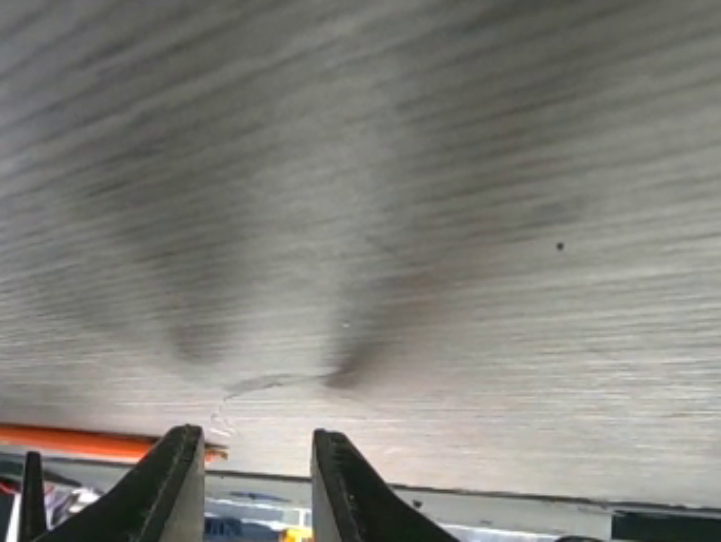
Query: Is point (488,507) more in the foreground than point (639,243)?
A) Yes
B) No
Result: B)
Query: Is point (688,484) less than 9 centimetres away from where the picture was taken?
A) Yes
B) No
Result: B)
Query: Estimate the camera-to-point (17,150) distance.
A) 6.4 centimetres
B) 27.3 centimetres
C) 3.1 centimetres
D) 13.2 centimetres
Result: A)
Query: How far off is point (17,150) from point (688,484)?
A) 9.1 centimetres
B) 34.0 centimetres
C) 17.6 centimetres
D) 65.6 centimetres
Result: C)
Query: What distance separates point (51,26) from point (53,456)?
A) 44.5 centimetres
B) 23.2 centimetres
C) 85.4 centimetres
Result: A)
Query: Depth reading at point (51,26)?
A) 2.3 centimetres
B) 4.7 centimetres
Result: B)
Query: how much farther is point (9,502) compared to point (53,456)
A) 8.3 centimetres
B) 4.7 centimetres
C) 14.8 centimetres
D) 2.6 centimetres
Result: C)
